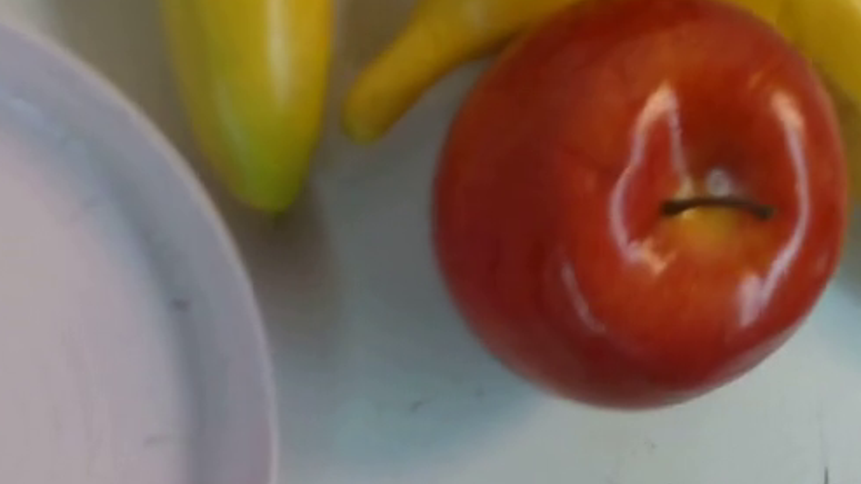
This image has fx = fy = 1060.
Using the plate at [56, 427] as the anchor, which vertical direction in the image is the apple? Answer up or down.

up

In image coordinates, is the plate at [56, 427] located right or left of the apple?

left

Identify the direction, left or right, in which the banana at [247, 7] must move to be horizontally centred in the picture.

right

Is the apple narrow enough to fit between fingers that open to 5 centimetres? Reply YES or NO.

NO

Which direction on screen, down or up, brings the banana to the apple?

down

